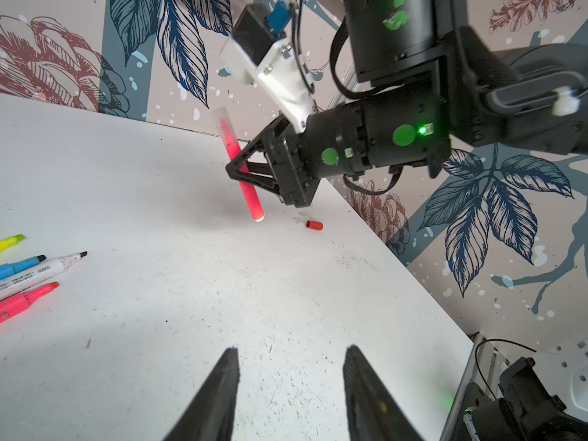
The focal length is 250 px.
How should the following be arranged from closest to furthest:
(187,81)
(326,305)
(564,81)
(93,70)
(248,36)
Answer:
(564,81), (248,36), (326,305), (93,70), (187,81)

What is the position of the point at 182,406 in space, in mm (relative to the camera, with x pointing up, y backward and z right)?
(-162, -234, -104)

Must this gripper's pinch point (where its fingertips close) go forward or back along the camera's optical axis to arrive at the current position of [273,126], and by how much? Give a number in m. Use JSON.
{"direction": "forward", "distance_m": 0.127}

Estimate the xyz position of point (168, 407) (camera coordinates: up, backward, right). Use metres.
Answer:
(-0.159, -0.227, -0.114)

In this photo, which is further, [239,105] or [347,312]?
[239,105]

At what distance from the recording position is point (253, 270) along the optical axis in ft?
1.30

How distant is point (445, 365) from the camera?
48.2 centimetres

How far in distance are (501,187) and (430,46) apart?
57.4 cm

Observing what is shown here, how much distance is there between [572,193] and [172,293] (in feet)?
2.46

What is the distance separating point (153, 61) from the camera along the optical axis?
1.648ft

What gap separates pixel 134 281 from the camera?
0.29 metres

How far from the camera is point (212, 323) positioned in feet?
0.99

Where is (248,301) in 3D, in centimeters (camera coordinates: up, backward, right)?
(-10.5, -35.0, -6.5)

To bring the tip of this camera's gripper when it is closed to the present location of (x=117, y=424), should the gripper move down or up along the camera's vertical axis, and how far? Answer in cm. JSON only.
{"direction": "down", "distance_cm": 10.7}

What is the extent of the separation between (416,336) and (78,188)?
0.61 m

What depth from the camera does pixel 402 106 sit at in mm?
183

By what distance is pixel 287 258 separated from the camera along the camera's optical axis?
45.7 centimetres

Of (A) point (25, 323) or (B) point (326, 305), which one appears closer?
(A) point (25, 323)

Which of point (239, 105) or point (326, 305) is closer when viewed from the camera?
point (326, 305)

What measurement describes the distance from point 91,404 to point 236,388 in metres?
0.20

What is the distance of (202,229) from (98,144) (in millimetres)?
223

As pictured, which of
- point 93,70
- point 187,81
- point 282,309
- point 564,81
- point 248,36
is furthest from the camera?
point 187,81

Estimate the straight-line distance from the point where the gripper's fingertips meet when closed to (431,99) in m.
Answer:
0.18

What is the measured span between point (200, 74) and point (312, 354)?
59.5 centimetres

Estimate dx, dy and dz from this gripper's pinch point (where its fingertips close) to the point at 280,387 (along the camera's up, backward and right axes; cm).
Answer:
(-13.2, -19.8, -1.3)

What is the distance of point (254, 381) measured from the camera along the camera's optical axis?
0.922ft

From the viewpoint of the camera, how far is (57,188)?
12.40 inches
